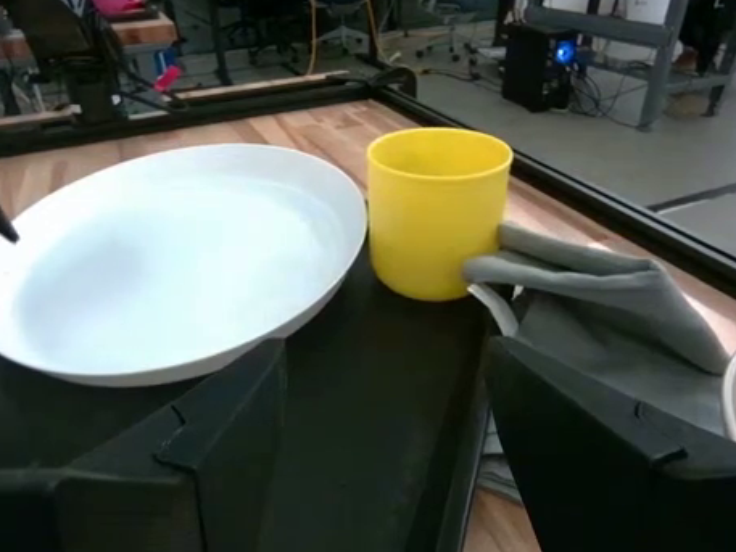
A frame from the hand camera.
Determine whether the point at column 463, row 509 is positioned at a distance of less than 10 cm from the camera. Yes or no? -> No
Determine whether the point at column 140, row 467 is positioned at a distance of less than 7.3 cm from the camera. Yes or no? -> Yes
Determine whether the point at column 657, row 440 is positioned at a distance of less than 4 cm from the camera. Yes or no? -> No
